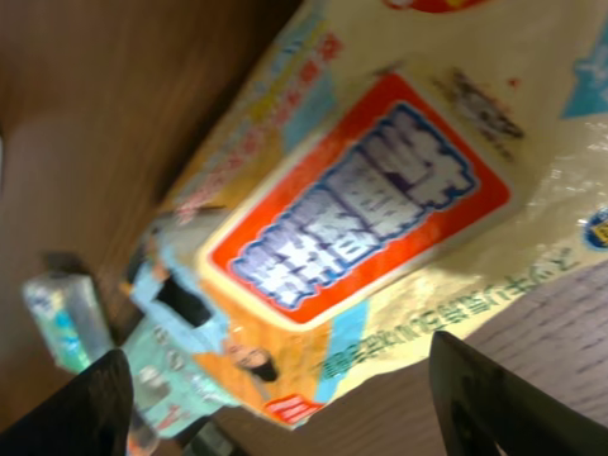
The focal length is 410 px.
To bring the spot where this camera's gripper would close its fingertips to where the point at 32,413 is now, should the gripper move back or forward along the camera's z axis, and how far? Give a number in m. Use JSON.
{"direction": "back", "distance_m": 0.033}

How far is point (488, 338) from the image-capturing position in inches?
6.51

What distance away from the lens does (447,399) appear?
3.44 inches

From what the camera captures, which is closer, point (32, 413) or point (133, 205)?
point (32, 413)

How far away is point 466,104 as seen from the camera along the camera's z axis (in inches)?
3.68

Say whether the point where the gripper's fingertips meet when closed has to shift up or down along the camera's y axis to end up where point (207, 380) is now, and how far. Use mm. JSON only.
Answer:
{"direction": "down", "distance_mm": 43}

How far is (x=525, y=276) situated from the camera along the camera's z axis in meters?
0.107

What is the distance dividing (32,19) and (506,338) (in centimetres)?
27.7

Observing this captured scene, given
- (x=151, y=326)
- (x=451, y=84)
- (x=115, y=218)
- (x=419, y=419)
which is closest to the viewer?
(x=451, y=84)

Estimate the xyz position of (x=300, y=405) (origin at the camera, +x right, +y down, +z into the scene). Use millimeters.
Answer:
(-2, 73, 168)

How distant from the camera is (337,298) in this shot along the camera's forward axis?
0.132 metres

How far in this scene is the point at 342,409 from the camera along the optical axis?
0.709 feet

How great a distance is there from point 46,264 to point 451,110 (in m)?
0.315

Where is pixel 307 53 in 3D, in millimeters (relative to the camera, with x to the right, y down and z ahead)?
(1, -46, 109)

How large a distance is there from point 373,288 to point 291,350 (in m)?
0.045

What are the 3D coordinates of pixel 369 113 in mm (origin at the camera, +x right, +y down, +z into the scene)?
(16, -28, 102)

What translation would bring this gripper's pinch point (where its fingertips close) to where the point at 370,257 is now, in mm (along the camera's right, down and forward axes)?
(28, -26, 26)

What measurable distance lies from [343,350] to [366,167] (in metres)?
0.068

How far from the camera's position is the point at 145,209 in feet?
0.738

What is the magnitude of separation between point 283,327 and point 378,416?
95 millimetres

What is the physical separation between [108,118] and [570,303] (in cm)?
22.2

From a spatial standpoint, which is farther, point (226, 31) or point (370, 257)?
point (226, 31)

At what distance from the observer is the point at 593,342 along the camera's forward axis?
5.87 inches

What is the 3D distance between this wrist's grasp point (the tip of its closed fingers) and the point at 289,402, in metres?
0.083

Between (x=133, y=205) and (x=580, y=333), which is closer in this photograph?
(x=580, y=333)

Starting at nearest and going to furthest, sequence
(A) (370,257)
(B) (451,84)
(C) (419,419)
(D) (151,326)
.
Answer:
(B) (451,84) → (A) (370,257) → (C) (419,419) → (D) (151,326)

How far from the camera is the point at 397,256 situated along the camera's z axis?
118 millimetres
